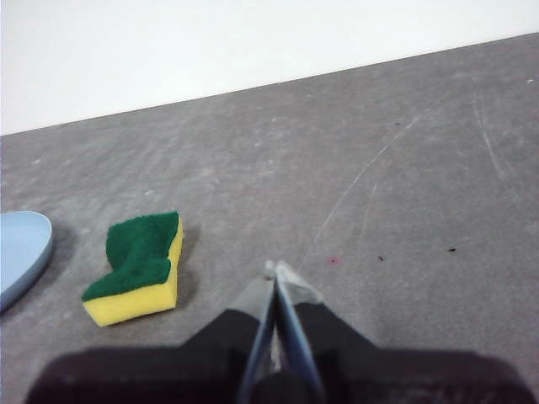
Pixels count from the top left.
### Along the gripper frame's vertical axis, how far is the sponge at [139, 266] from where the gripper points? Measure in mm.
The up/down move of the end effector in its own frame that lines it up with the sponge at [139, 266] is 83 millimetres down.

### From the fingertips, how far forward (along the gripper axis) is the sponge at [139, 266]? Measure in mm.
Projected onto the approach axis, the distance from the fingertips to the sponge at [139, 266] comes to 144 millimetres.

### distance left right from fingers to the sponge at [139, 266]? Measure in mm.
Taken left-right from the claw, the sponge at [139, 266] is located 107 millimetres to the left.

